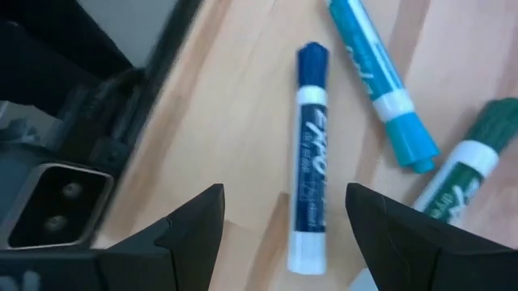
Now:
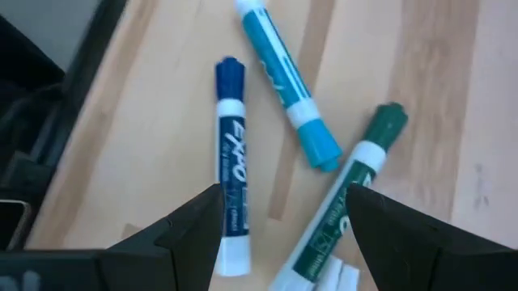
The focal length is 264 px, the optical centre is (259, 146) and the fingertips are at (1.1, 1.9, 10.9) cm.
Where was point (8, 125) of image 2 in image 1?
[101, 103]
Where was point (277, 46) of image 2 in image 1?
[367, 29]
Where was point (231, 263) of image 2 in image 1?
[305, 261]
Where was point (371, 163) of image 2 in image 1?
[478, 166]
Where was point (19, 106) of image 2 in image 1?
[111, 86]
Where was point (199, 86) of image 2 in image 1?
[277, 73]
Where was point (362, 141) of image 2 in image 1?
[465, 140]
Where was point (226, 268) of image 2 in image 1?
[299, 265]
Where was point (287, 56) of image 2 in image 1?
[379, 41]
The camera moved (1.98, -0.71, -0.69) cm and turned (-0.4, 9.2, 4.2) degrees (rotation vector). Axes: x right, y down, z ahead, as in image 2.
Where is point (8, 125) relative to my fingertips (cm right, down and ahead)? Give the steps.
In image 1: (101, 103)
Lens distortion: small
With the camera's turn undone = (101, 103) rotated by (0.4, -9.2, -4.2) degrees = (33, 111)
Disparity in x = 33 - 8 = 25 px
Pixels from centre = 33 - 259 = -226 px
Depth = (focal length × move right - pixels from centre × move ahead) / disparity = (264 × 1.98 - (-226) × (-0.69)) / 25 = (522.72 - 155.94) / 25 = 366.78 / 25 = 14.7 cm
Right of the camera ≈ -14.2 cm
Down from the camera ≈ -1.2 cm
From the fingertips = (right, down, depth) - fingertips = (-14.2, -1.2, 14.7) - (1.1, 1.9, 10.9) = (-15.3, -3.1, 3.8) cm
Would closing now pinch that exact spot? no
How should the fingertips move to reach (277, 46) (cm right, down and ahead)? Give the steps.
In image 1: (367, 29)
Lens distortion: small
With the camera's turn undone = (367, 29) rotated by (0.4, -9.2, -4.2) degrees = (312, 27)
Disparity in x = 312 - 277 = 35 px
Pixels from centre = 312 - 259 = 53 px
Depth = (focal length × move right - pixels from centre × move ahead) / disparity = (264 × 1.98 - 53 × (-0.69)) / 35 = (522.72 - (-36.57)) / 35 = 559.29 / 35 = 16.0 cm
Right of the camera = (x - centre x) × depth / focal length = (277 - 259) × 16.0 / 264 = 1.1 cm
Down from the camera = (y - centre y) × depth / focal length = (46 - 146) × 16.0 / 264 = -6.1 cm
From the fingertips = (right, down, depth) - fingertips = (1.1, -6.1, 16.0) - (1.1, 1.9, 10.9) = (0.0, -8.0, 5.1) cm
Would closing now pinch that exact spot? no
